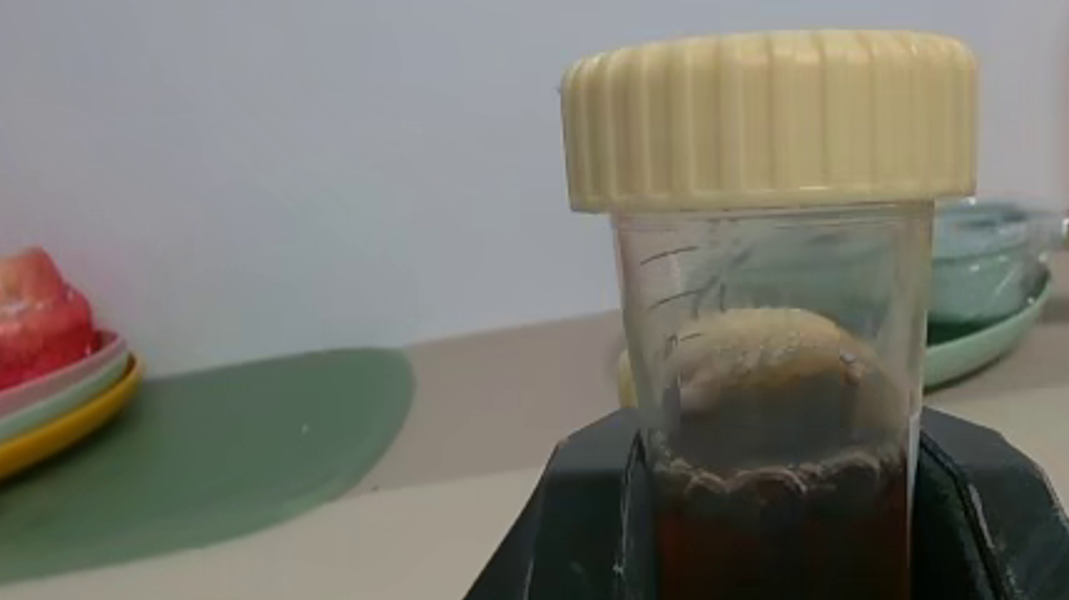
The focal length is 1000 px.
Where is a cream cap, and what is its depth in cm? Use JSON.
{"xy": [826, 118], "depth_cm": 6.6}
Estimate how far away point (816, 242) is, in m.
0.075
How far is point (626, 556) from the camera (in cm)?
7.3
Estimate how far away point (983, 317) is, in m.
0.391
